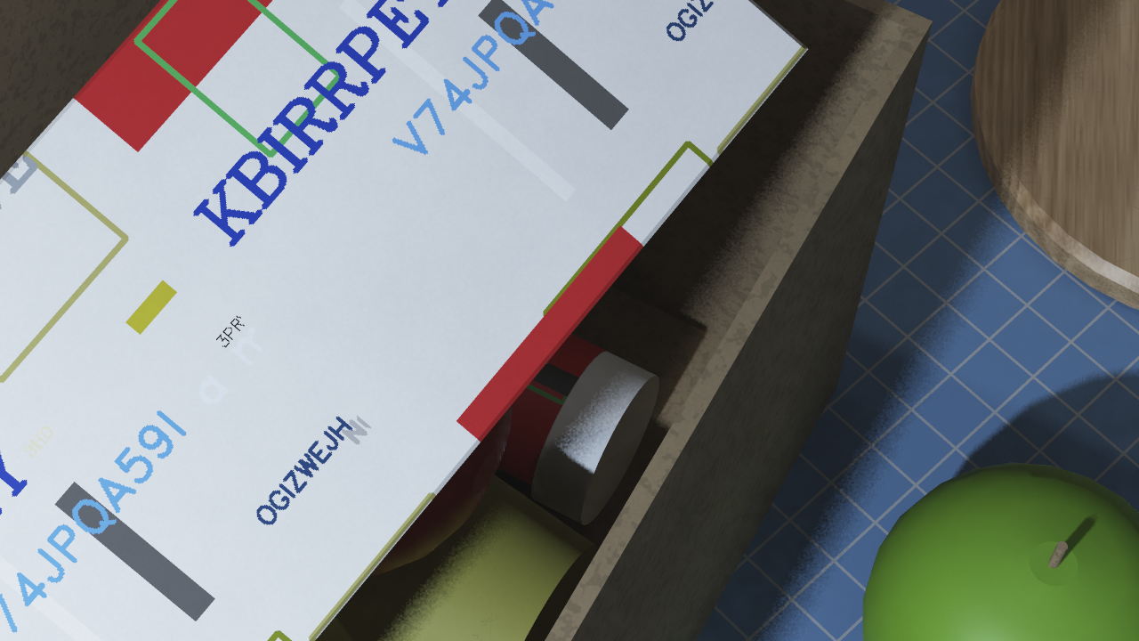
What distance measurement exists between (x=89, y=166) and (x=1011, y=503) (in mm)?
255

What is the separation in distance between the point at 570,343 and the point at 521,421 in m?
0.027

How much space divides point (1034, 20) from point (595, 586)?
328 mm

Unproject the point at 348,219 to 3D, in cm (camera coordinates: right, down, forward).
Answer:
(-3.9, -1.8, 40.2)

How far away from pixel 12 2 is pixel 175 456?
181 mm

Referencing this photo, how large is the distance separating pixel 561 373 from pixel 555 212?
188mm

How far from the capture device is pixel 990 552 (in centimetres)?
54.3

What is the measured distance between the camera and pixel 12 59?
545mm

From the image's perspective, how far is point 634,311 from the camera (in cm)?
65.3

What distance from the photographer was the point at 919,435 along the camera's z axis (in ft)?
2.094

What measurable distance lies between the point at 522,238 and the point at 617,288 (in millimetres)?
250

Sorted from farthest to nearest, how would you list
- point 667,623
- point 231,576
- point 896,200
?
point 896,200, point 667,623, point 231,576

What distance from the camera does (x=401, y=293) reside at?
402 millimetres

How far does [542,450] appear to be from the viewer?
0.589m

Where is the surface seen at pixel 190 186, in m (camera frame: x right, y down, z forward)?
(-0.066, -0.023, 0.398)

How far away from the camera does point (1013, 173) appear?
666mm

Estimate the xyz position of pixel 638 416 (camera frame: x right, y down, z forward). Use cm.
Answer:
(1.8, 2.5, 60.7)

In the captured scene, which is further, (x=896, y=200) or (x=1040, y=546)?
(x=896, y=200)

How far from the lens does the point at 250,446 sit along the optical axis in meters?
0.396

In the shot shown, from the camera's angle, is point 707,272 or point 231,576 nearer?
point 231,576

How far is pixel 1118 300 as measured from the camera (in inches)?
25.88

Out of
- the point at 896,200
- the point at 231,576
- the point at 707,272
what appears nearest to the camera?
the point at 231,576
